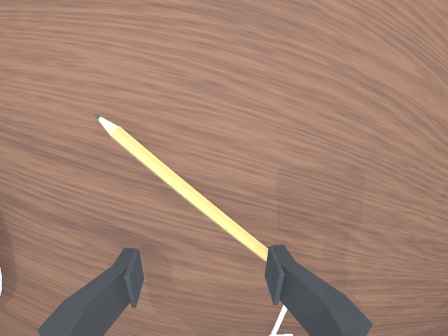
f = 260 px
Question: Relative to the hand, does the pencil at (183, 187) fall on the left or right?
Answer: left

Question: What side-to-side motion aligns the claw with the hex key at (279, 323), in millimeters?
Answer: right: 57 millimeters

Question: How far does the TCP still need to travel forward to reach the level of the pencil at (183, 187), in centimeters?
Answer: roughly 0.9 centimeters

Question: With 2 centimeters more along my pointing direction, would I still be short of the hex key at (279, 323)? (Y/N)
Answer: N

